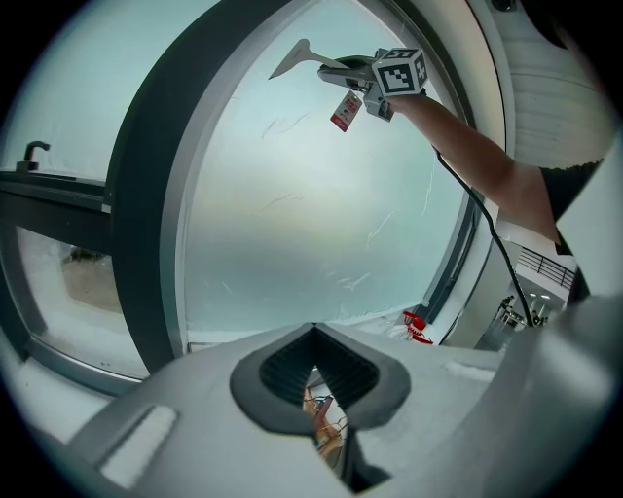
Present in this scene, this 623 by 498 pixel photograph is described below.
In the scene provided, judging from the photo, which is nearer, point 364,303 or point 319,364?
point 319,364

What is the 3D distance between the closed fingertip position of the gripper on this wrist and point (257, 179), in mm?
261

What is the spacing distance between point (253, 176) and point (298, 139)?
0.393 ft

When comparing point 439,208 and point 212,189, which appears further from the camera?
point 439,208

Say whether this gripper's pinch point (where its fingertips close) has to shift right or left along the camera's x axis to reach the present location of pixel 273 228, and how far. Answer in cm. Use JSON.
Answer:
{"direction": "left", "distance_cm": 9.3}

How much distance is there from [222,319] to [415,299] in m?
1.22

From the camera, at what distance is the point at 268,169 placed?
0.26 meters

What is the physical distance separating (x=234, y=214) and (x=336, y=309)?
1.457ft

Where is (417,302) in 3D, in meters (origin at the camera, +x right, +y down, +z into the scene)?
(0.860, 0.441, 1.032)

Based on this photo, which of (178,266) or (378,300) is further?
(378,300)

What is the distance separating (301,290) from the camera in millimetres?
396

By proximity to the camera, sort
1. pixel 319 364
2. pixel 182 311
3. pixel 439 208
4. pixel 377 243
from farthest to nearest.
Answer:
pixel 439 208, pixel 377 243, pixel 182 311, pixel 319 364

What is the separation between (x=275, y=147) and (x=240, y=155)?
0.07 meters

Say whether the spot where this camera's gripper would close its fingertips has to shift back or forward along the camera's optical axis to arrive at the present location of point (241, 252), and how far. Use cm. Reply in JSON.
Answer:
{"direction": "forward", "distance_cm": 17.8}

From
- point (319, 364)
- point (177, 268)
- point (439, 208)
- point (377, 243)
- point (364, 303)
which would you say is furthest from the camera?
point (439, 208)

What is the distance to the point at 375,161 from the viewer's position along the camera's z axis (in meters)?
0.36

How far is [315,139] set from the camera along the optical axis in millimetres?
273

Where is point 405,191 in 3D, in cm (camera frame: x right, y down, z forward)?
(33.9, -21.4, 47.0)

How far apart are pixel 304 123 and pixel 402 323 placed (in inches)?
33.58

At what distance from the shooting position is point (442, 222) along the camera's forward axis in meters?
0.76

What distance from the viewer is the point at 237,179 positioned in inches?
9.33

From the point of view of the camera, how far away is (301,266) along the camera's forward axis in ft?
1.21

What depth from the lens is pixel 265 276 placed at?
332 mm

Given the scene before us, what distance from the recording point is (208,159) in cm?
20.0

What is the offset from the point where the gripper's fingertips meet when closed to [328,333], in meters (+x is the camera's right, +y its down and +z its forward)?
(0.002, 0.002, -0.022)

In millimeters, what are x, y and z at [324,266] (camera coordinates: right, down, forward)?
(32, 50, 406)

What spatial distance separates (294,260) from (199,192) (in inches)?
9.71
